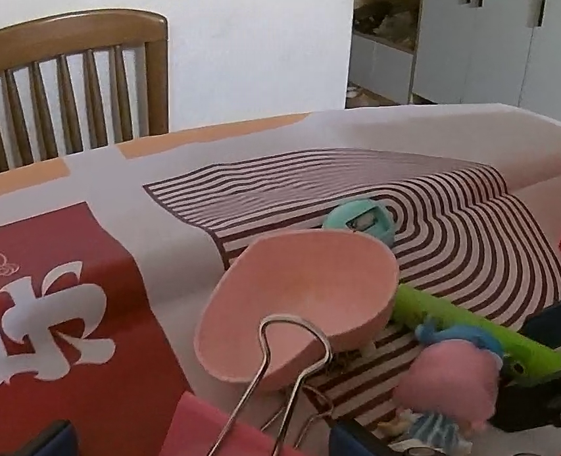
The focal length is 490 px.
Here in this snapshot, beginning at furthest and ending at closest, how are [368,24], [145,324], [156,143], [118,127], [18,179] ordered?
[368,24] > [118,127] > [156,143] > [18,179] > [145,324]

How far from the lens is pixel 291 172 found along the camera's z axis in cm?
31.6

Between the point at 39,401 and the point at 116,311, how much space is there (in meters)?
0.050

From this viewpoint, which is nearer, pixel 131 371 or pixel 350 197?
pixel 131 371

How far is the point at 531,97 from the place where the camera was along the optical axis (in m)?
1.960

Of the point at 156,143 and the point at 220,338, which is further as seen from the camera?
the point at 156,143

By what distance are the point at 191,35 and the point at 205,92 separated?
137 millimetres

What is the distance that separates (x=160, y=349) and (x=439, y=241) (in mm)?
158

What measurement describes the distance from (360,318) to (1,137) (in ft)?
2.805

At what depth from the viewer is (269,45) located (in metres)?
1.096

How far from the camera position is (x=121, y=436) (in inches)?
5.68

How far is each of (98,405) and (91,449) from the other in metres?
0.018

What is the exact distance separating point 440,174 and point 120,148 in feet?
0.717

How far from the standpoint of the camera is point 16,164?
85.0cm

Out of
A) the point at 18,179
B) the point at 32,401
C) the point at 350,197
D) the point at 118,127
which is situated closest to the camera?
the point at 32,401

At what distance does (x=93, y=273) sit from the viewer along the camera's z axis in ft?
0.626

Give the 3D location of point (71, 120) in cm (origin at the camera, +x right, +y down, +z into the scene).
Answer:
(-40.3, -22.6, 90.0)

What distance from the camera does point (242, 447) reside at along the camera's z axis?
128 mm

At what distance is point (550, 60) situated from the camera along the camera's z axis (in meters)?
1.817

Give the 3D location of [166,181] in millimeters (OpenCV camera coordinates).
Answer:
(-69, -29, 295)

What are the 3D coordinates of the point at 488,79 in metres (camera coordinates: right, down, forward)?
(0.997, -0.729, 2.129)

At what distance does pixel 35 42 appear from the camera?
0.765m

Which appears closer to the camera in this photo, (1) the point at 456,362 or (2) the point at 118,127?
(1) the point at 456,362
